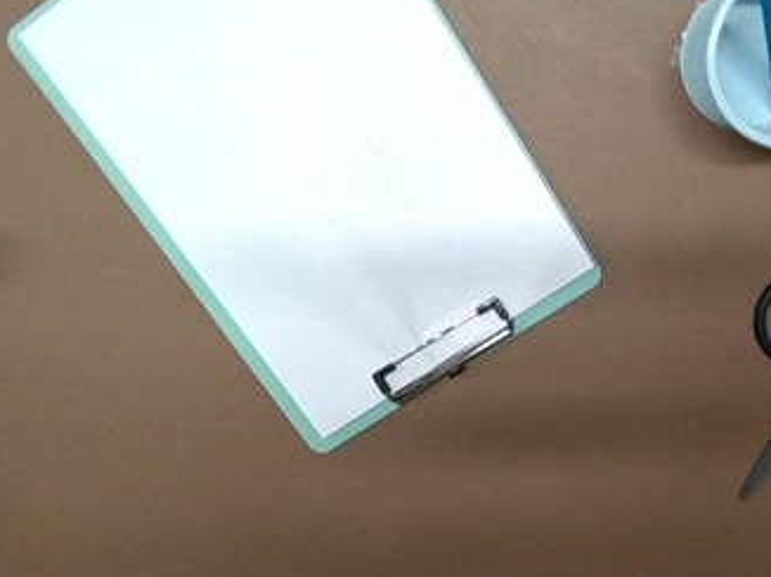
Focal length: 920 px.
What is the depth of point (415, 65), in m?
0.530
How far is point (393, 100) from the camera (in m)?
0.536
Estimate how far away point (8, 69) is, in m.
0.535
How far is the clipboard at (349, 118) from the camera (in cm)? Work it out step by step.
Real size ~ 21.9 cm
Endpoints: (167, 254), (455, 39)
Size in pixels = sqrt((455 - 167)**2 + (254 - 39)**2) = 359 px
Depth = focal length * real size / size in pixels = 920 * 21.9 / 359 = 56.1 cm
